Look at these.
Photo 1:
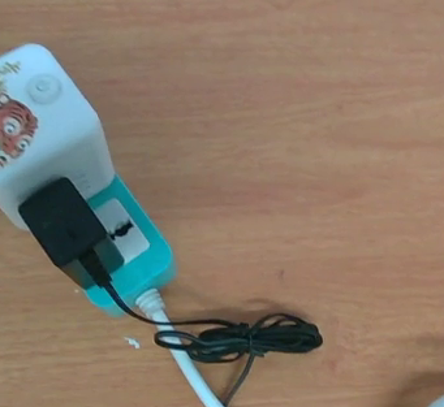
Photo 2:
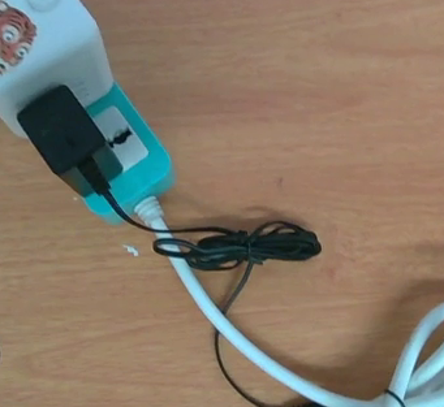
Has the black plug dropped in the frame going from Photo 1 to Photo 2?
no
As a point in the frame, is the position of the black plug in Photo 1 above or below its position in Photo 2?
below
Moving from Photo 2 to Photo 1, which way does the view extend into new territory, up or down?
up
